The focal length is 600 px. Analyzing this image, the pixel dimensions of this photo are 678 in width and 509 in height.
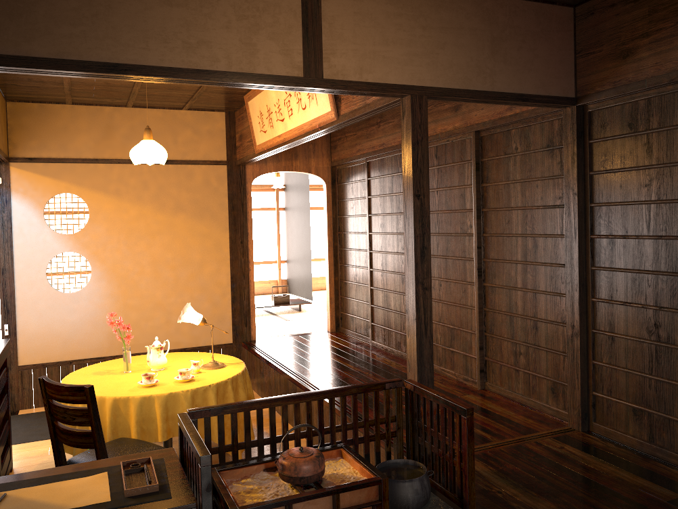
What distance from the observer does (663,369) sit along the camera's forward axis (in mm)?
3255

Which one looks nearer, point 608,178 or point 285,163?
point 608,178

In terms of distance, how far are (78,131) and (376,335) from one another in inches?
146

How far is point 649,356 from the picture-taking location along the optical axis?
3.33m

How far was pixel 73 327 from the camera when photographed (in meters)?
6.15

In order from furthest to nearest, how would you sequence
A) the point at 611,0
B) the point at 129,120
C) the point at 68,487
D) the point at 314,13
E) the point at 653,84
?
the point at 129,120 → the point at 611,0 → the point at 653,84 → the point at 314,13 → the point at 68,487

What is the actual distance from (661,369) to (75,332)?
5301 millimetres

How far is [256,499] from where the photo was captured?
2.37 m

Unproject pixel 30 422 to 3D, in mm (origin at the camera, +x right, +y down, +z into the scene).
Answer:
(-2847, 1546, 5595)

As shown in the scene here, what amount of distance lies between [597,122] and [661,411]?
168cm

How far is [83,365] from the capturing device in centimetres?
619

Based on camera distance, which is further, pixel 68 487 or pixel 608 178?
pixel 608 178

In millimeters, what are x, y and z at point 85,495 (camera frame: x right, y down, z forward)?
(-944, 898, 2263)

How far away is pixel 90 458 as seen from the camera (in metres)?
3.43

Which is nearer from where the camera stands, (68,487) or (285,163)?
(68,487)

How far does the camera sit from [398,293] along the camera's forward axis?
5.82 m

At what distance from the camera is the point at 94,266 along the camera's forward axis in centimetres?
620

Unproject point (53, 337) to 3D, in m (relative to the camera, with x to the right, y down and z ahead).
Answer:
(-2.87, 0.83, 6.08)

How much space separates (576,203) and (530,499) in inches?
69.2

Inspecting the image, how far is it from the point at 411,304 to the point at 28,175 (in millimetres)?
4488

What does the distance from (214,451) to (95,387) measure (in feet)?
5.57

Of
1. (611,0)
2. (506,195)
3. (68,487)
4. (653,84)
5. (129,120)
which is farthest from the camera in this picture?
(129,120)

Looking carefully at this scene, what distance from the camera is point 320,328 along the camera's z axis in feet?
24.8
